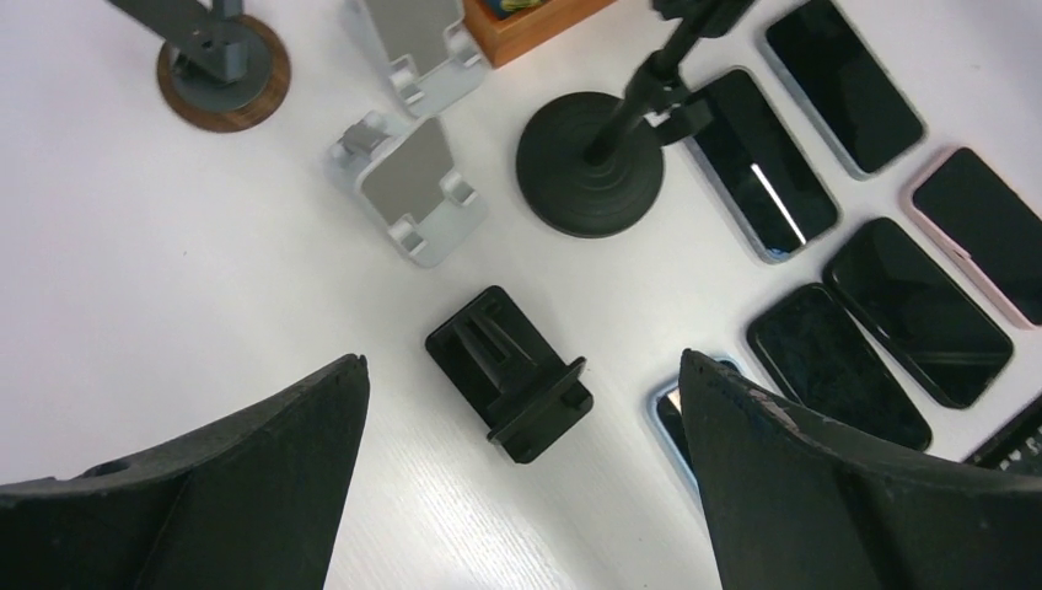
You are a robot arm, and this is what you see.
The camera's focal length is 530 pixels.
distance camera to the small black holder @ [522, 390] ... 29.0cm.
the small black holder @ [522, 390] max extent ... 11.2cm.
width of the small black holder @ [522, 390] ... 6.9cm.
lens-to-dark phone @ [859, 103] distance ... 42.5cm.
